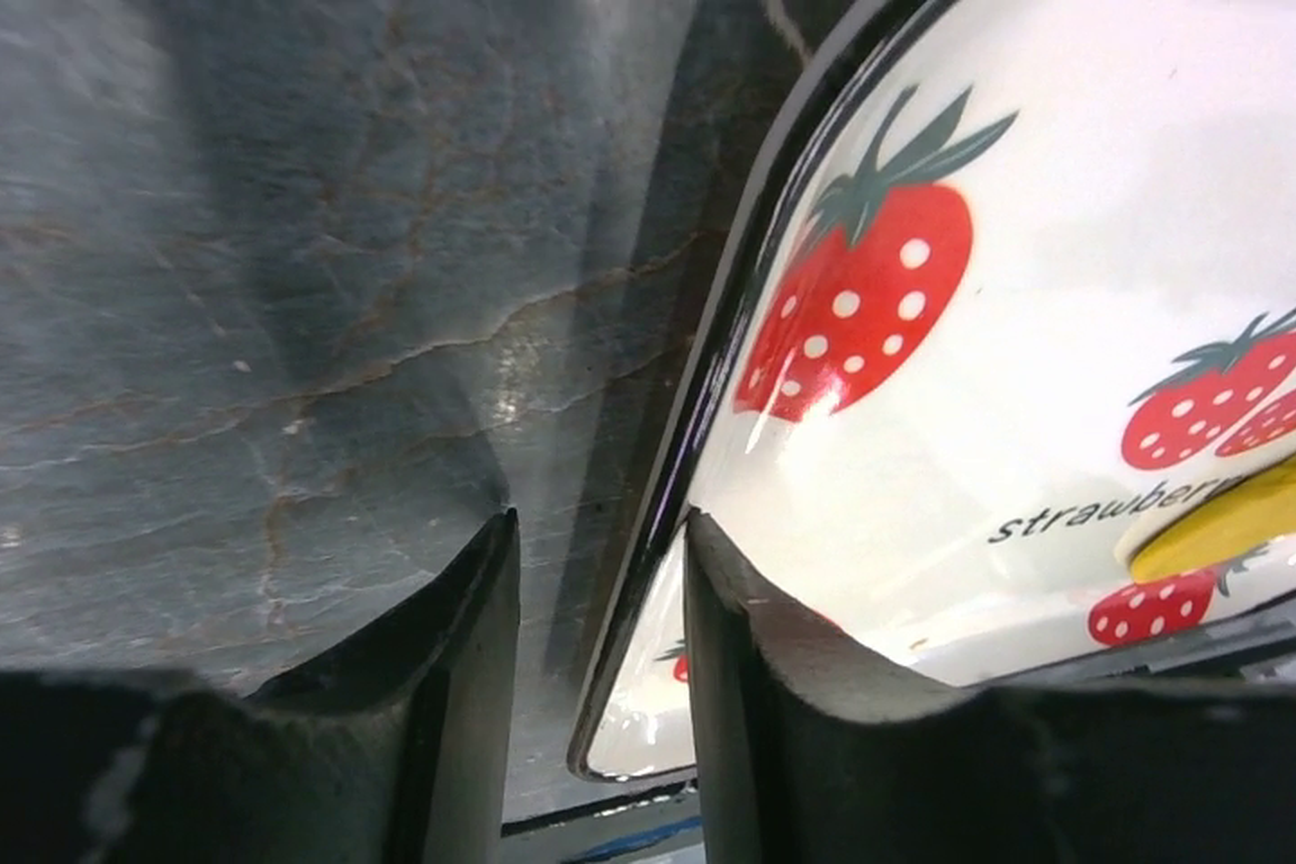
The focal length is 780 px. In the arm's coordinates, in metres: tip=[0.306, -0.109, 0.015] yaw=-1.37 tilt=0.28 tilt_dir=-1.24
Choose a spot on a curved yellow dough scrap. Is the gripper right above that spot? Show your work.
Curved yellow dough scrap: pixel (1287, 499)
Spot straight below the gripper: (592, 499)
Gap right in the picture ≈ 0.229 m
Gap up in the picture ≈ -0.074 m
Picture right, in the arm's axes = (cos(yaw), sin(yaw)) = (cos(-1.37), sin(-1.37)) = (0.199, -0.980)
Picture up, in the arm's axes = (-sin(yaw), cos(yaw)) = (0.980, 0.199)
Move = gap right × picture right + gap up × picture up = 0.229 × (0.199, -0.980) + (-0.074) × (0.980, 0.199) = (-0.027, -0.239) m
New position = tip + move = (0.306, -0.109) + (-0.027, -0.239) = (0.279, -0.348) m
Length of the move = √((-0.027)² + (-0.239)²) = 0.241 m
Lined up (within 0.02 m)? 0.241 ≥ 0.02, so no
